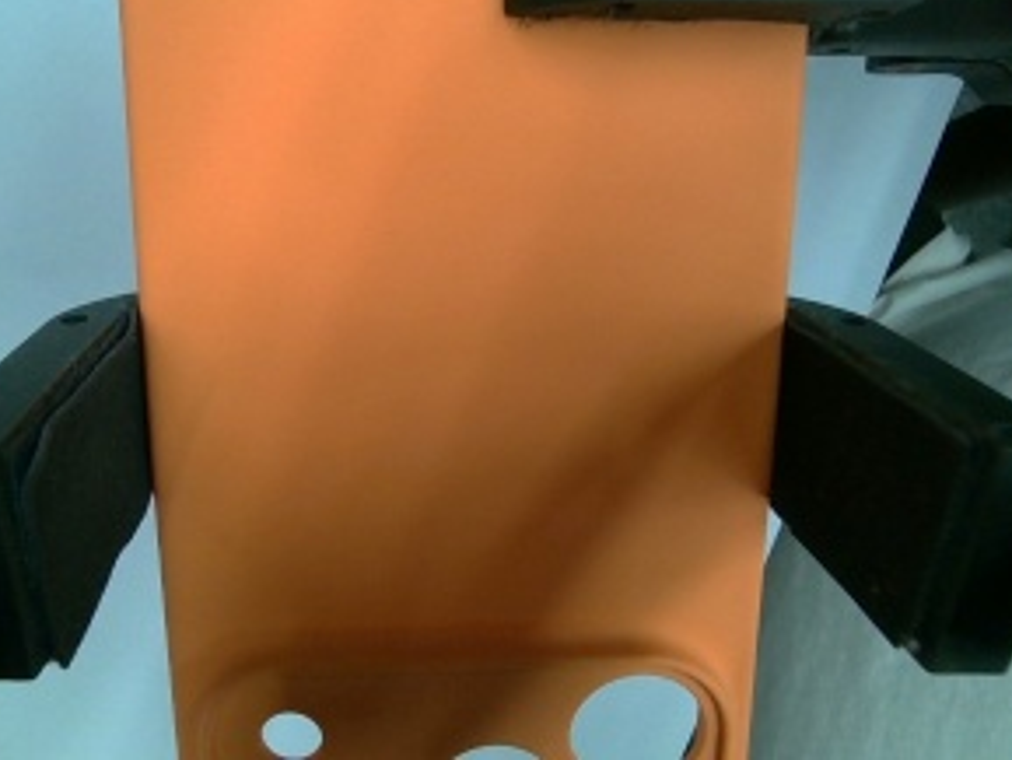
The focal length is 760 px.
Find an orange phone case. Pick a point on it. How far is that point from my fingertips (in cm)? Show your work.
Where the fingertips would meet: at (473, 353), depth ≈ 11.2 cm
Orange phone case: at (453, 355), depth ≈ 8.4 cm
Forward = object depth − fingertip depth = 8.4 − 11.2 = -2.8 cm
Right of the fingertips ≈ -0.5 cm
Down from the fingertips ≈ 0.0 cm
Straight-line distance = √(forward² + right² + down²) = √((-2.8)² + (-0.5)² + 0.0²) = 2.8 cm
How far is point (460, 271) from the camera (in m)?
0.083
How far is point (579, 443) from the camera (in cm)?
8.6
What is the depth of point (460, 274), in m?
0.083
